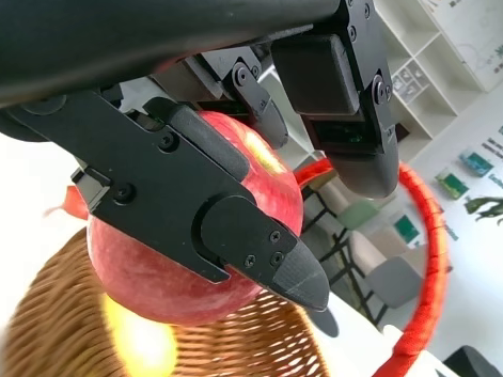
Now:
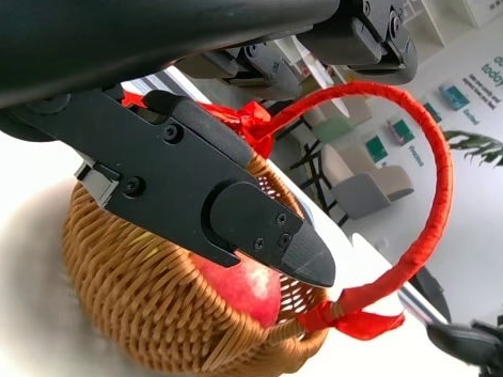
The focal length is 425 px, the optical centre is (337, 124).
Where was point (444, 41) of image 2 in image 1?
[456, 110]
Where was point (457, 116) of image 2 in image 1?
[483, 183]
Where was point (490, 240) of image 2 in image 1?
out of view
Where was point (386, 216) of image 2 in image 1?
hidden
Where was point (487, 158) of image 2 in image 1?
out of view
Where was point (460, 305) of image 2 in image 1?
out of view
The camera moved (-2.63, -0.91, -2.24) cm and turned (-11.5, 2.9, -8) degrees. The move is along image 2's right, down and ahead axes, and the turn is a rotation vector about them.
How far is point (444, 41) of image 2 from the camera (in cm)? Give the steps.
In image 1: (456, 110)
Lens distortion: small
With the camera's turn undone = (456, 110) rotated by (11.5, -2.9, 8) degrees = (442, 40)
Parallax in x = 442 - 444 = -2 px, too small to triangulate
Depth ≈ 409.4 cm
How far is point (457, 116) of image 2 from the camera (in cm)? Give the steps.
In image 1: (483, 183)
Lens distortion: small
With the camera's turn undone = (483, 183) rotated by (11.5, -2.9, 8) degrees = (454, 115)
Parallax in x = 454 - 457 = -3 px, too small to triangulate
Depth ≈ 349.5 cm
